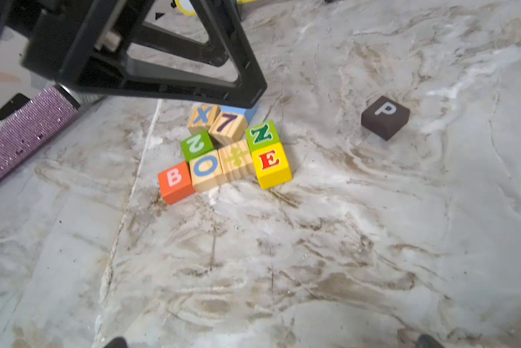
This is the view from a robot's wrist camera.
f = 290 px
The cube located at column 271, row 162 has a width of 1.1 inches.
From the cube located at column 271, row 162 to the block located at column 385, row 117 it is 4.2 inches.
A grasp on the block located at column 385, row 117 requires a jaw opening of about 1.3 inches.
